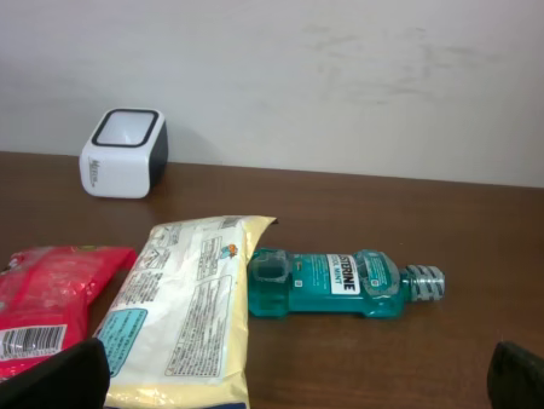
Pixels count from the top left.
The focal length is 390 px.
In the photo, the barcode located at (29, 343) is found to the left of the gripper.
In this image, the depth of the barcode located at (29, 343) is roughly 26.4 centimeters.
The separation between the fingertips and the bottle measures 24.3 centimeters.
